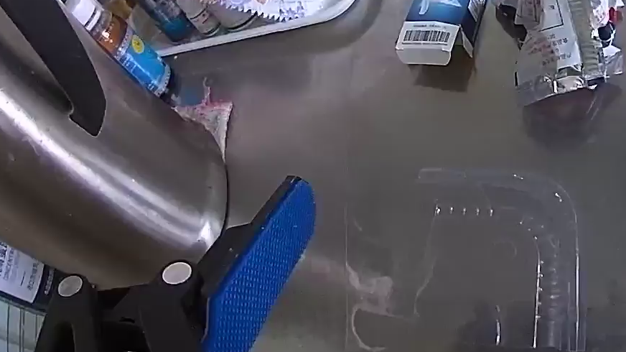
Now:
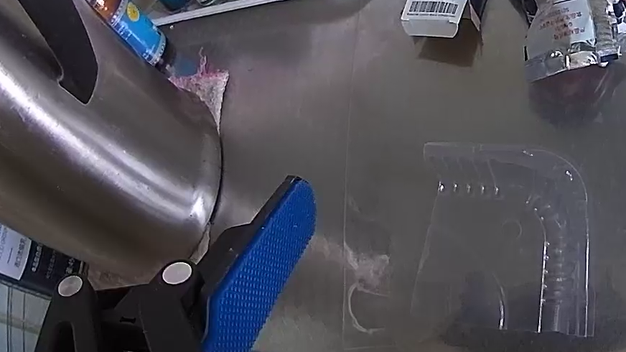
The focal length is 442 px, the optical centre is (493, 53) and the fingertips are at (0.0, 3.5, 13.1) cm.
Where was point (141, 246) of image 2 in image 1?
[149, 268]
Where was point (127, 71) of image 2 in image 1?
[133, 102]
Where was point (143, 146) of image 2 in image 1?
[150, 174]
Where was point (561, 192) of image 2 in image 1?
[553, 213]
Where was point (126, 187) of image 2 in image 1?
[135, 214]
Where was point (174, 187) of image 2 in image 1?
[181, 213]
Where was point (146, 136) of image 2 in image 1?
[153, 165]
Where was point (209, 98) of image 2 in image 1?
[213, 127]
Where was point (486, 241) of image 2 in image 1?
[482, 261]
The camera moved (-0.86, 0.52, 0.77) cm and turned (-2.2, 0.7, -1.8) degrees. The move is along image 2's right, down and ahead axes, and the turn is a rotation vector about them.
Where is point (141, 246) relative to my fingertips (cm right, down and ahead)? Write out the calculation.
In image 1: (149, 268)
Lens distortion: too large to triangulate
Depth ~ 19.4 cm
Right of the camera ~ -22.5 cm
Down from the camera ~ 12.3 cm
From the fingertips = (right, down, depth) - fingertips = (-22.5, 12.3, 19.4) - (0.0, 3.5, 13.1) = (-22.5, 8.8, 6.3) cm
Is that point where the fingertips would close? no
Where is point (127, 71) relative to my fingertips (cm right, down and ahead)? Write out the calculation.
In image 1: (133, 102)
Lens distortion: too large to triangulate
Depth ~ 18.7 cm
Right of the camera ~ -20.8 cm
Down from the camera ~ 1.0 cm
From the fingertips = (right, down, depth) - fingertips = (-20.8, 1.0, 18.7) - (0.0, 3.5, 13.1) = (-20.8, -2.5, 5.6) cm
Is that point where the fingertips would close? no
